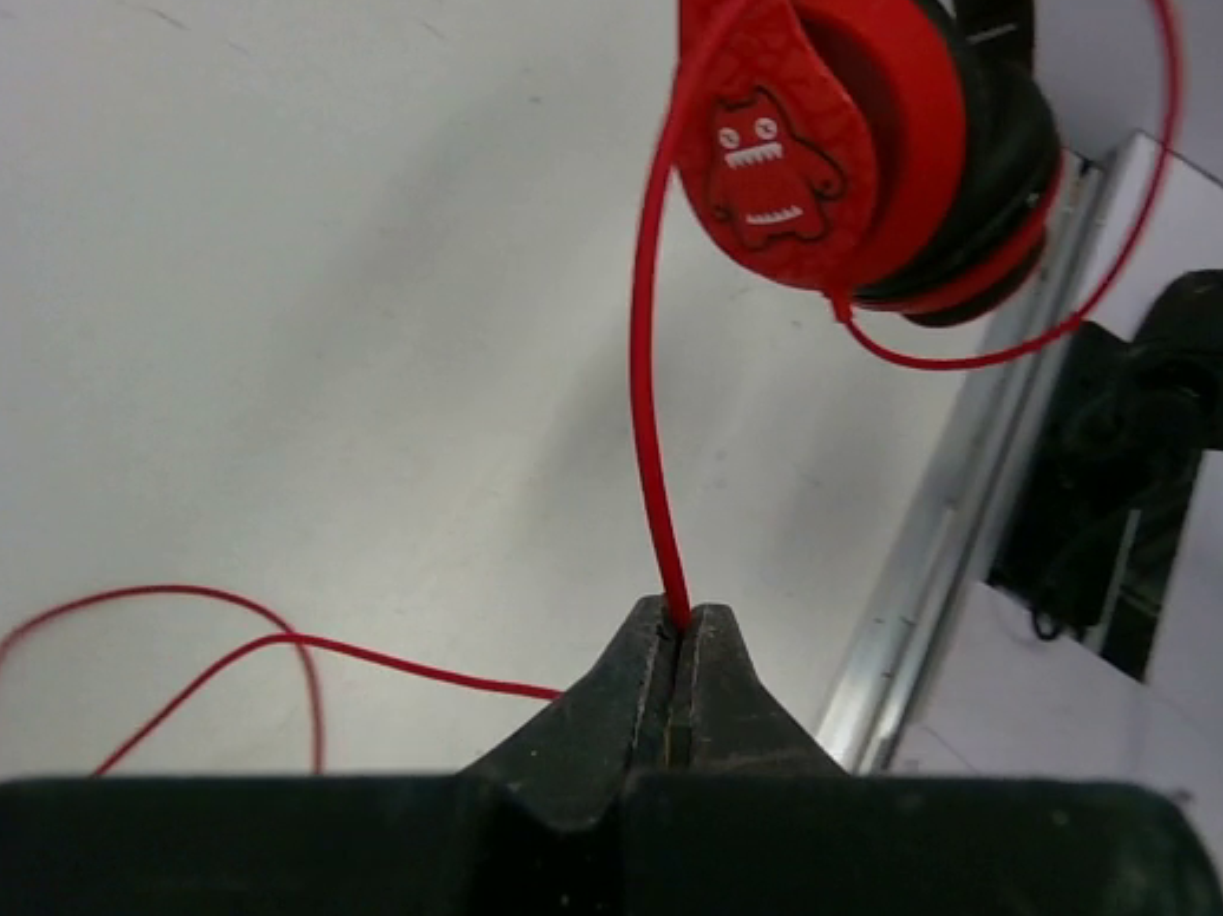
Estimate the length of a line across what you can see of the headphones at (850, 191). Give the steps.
True span ~ 7.7 cm
Edges: (780, 281), (969, 42)
Apparent span = sqrt((969 - 780)**2 + (281 - 42)**2) = 305 px
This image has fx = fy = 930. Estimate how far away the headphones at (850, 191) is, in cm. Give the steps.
Depth = focal length * true span / apparent span = 930 * 7.7 / 305 = 23.5 cm
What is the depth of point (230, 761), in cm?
37.4
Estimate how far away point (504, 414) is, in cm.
46.1
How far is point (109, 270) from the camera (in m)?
0.424
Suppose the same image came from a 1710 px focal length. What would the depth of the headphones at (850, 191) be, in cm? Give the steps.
Depth = focal length * true span / apparent span = 1710 * 7.7 / 305 = 43.2 cm
